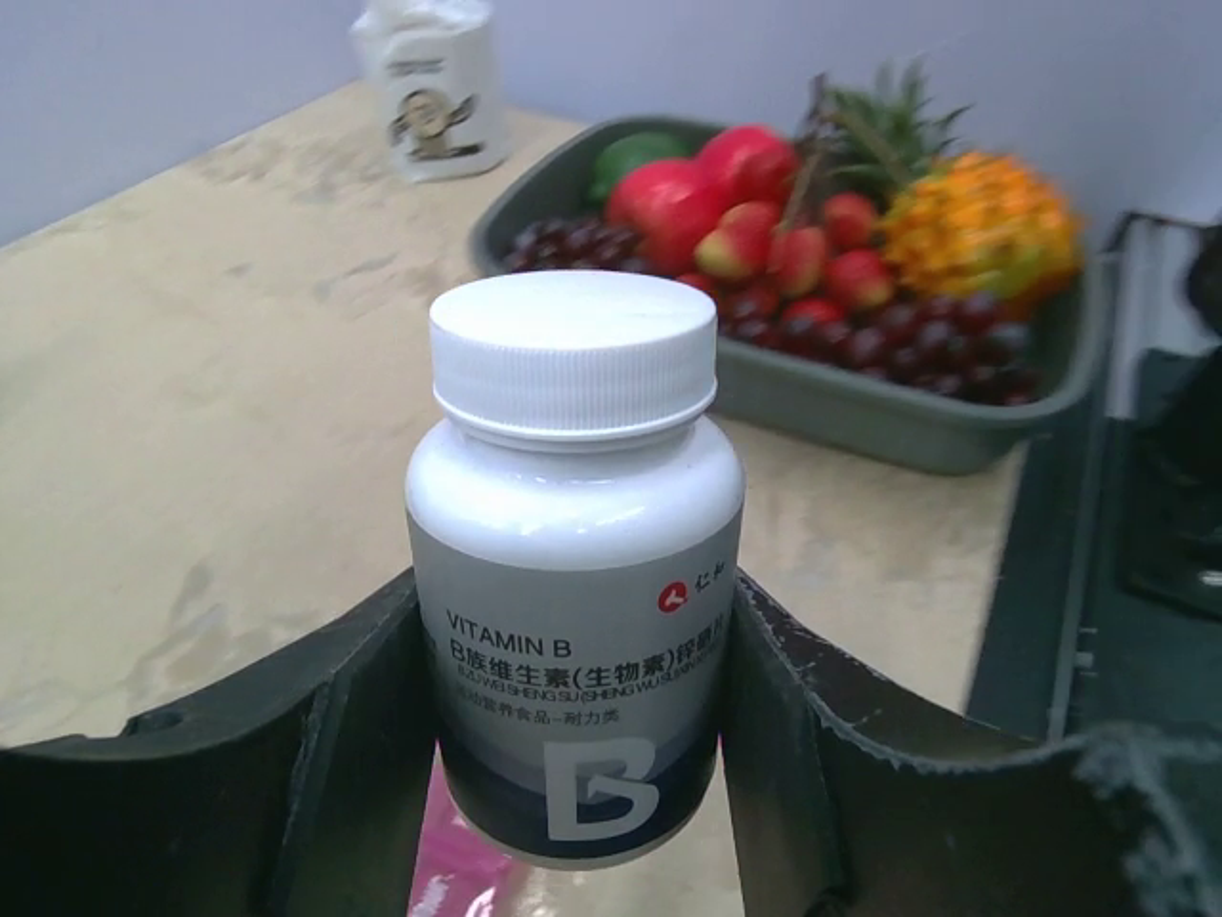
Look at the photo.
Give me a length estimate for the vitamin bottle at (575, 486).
9.3 centimeters
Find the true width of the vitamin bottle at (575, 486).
4.4 centimeters
